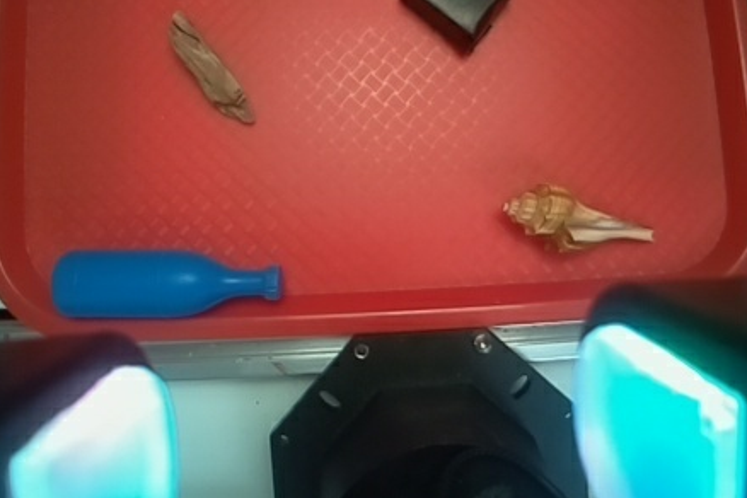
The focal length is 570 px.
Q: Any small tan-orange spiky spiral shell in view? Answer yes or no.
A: Yes
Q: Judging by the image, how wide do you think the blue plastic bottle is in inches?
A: About 1.3 in
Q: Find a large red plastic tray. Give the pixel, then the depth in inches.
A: (34, 94), 12.1 in
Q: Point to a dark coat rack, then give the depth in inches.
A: Not in this picture
